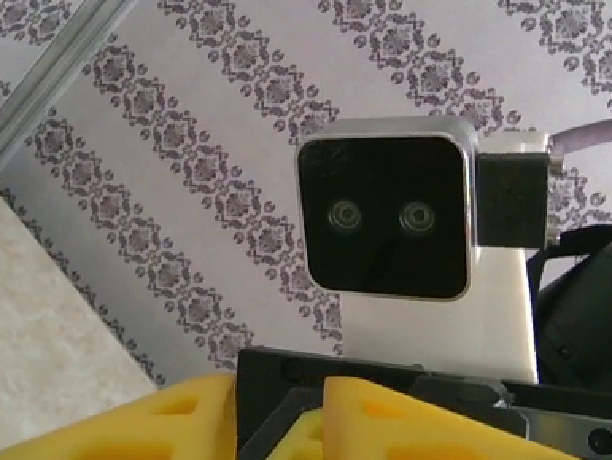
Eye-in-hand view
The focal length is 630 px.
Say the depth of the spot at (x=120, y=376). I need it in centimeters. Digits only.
71

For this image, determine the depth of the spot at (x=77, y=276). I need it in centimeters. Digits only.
84

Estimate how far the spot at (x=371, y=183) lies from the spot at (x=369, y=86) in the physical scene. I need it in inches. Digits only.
23

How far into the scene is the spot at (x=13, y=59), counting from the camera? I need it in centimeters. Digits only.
74

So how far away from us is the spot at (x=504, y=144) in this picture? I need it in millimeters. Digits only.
149

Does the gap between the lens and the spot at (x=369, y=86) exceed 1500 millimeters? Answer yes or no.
no

